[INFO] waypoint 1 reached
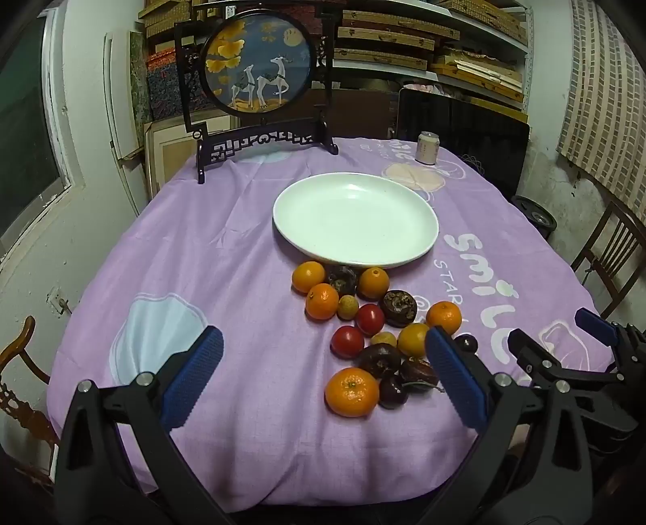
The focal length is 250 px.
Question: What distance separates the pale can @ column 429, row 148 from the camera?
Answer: 61 centimetres

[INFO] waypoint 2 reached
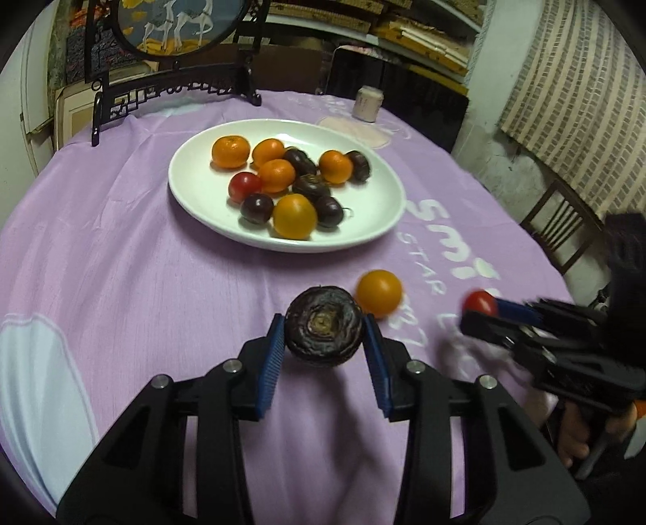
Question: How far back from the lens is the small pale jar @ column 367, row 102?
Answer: 52 centimetres

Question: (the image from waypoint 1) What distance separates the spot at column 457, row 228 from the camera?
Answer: 40 centimetres

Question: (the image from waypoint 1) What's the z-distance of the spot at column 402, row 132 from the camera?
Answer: 119 centimetres

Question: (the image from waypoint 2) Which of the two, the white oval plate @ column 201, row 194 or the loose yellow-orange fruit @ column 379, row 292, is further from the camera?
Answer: The white oval plate

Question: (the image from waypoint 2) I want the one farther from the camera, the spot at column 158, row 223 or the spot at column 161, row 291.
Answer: The spot at column 158, row 223

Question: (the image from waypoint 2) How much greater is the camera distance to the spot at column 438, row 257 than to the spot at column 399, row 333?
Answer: 7 centimetres

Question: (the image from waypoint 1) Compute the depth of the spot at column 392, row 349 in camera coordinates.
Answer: 20 centimetres

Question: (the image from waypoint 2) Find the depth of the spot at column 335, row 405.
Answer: 13 centimetres

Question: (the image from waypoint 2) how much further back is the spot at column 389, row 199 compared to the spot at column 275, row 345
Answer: 17 centimetres

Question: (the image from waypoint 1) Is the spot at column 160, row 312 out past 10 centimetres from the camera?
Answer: Yes

